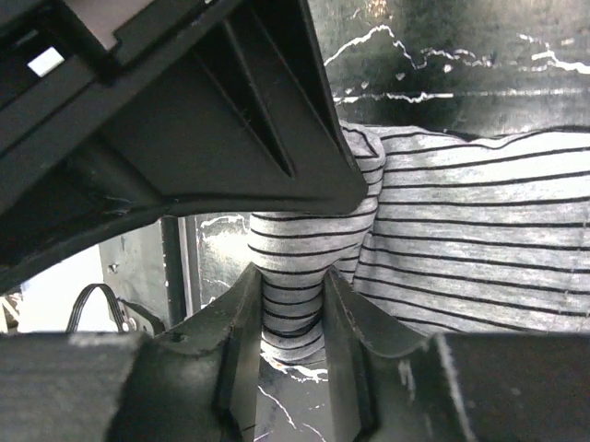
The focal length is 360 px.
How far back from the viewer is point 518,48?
10.8 centimetres

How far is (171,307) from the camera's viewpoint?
286 millimetres

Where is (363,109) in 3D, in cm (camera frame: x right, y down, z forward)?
(2.6, -4.7, 14.5)

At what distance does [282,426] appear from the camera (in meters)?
0.22

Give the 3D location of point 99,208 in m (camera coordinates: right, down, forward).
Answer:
(-0.038, -0.003, 0.069)

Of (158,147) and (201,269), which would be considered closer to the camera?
(158,147)

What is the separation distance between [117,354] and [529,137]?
4.85 inches

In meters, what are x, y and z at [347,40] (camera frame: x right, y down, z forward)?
(0.019, -0.074, 0.144)

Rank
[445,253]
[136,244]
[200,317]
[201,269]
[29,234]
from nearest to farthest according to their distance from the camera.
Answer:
[29,234]
[200,317]
[445,253]
[201,269]
[136,244]

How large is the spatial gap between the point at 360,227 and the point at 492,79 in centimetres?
6.5

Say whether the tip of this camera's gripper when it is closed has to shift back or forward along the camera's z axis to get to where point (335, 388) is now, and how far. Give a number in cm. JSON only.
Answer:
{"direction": "back", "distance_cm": 4.7}

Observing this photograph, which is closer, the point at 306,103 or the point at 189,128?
the point at 189,128

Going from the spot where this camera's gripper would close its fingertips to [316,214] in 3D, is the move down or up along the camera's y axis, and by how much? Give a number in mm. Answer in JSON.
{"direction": "up", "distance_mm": 23}

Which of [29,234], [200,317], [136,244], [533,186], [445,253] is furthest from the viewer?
[136,244]

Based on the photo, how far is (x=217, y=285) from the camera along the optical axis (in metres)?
0.24

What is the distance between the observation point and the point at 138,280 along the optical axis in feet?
1.00

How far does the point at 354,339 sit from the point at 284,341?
2.62 inches

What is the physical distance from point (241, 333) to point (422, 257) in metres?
0.09

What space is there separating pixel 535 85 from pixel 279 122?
7.8cm

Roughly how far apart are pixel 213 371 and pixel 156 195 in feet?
0.12

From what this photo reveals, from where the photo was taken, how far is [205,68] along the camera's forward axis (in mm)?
80

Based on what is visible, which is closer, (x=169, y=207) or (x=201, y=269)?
(x=169, y=207)

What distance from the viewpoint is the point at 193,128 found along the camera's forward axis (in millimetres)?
79

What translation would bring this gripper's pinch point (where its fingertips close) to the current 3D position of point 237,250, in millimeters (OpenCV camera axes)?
(-35, -4, 67)

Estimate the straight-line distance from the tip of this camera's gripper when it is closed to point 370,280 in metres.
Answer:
0.03

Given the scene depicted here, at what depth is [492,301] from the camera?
0.13m

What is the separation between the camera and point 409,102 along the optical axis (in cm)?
13.3
